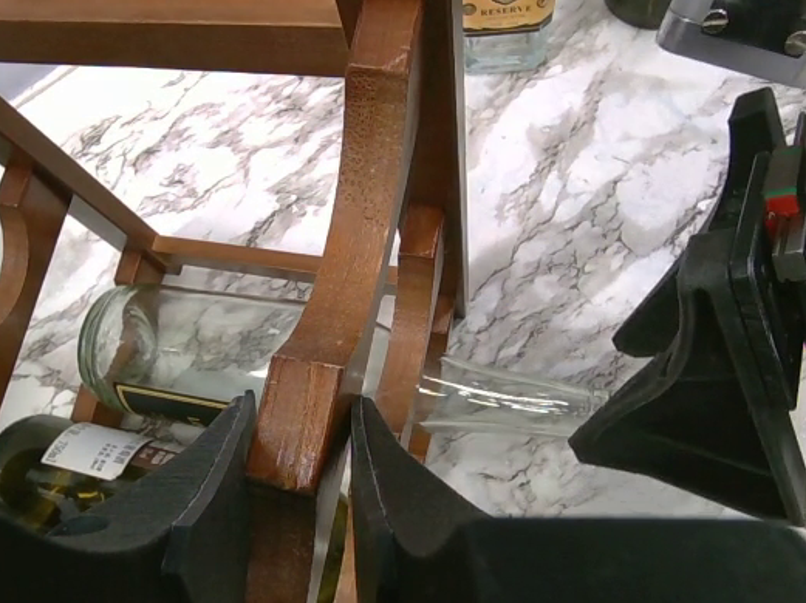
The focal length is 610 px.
### If the gripper swept sideways toward the wine bottle located at (50,467), which of its sides, left or right, would the gripper reach first, as seen from the camera?
Right

### Could the gripper sweep through the whole left half of the photo and hit the wine bottle located at (50,467)?
Yes

